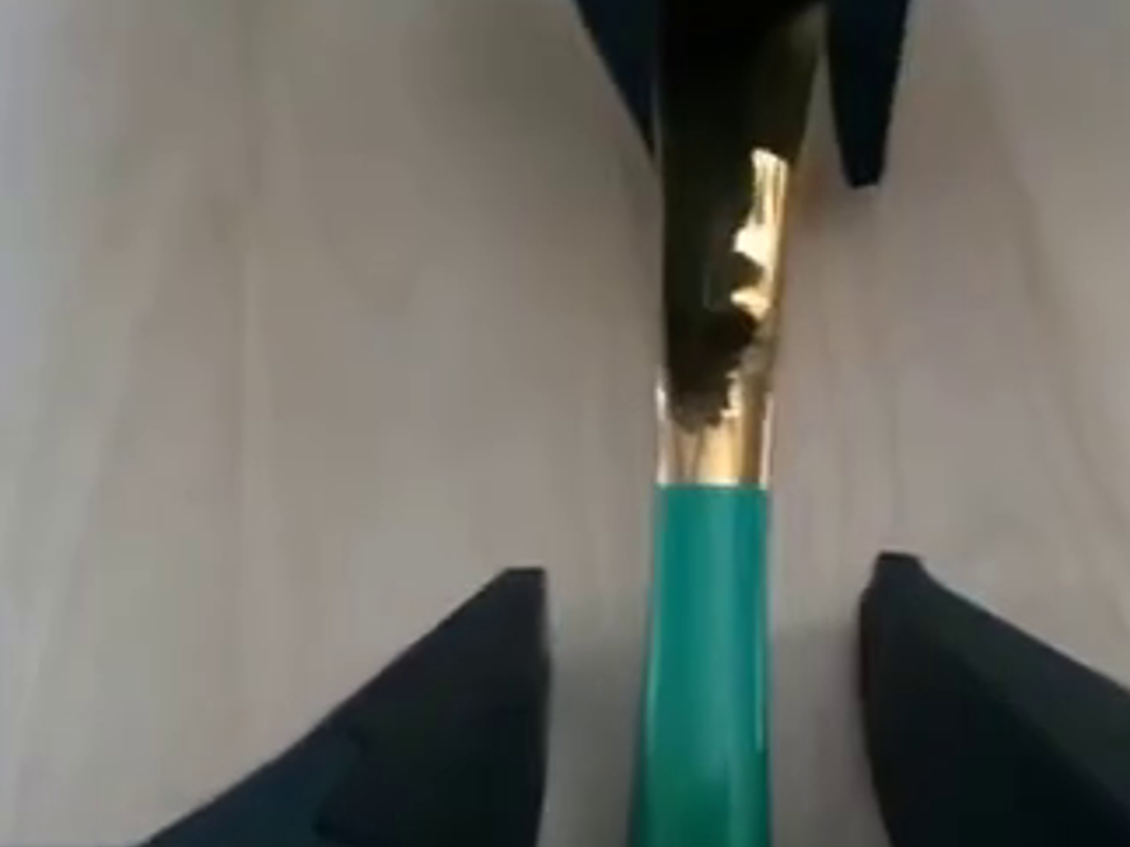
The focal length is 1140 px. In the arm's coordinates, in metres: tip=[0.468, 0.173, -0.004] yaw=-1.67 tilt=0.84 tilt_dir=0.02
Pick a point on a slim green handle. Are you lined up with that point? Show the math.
Slim green handle: pixel (711, 677)
Going straight down, the gripper lands at: (714, 631)
Error right in the image ~ 0.001 m
Error up in the image ~ -0.006 m
Image right, in the arm's axes = (cos(yaw), sin(yaw)) = (cos(-1.67), sin(-1.67)) = (-0.099, -0.995)
Image up, in the arm's axes = (-sin(yaw), cos(yaw)) = (0.995, -0.099)
Move = error right * image right + error up * image up = 0.001 * (-0.099, -0.995) + (-0.006) * (0.995, -0.099) = (-0.006, 0.000) m
New position = tip + move = (0.468, 0.173) + (-0.006, 0.000) = (0.462, 0.173) m
Distance to move = sqrt((-0.006)**2 + 0.000**2) = 0.006 m
Lined up (within 0.02 m)? 0.006 < 0.02, so yes
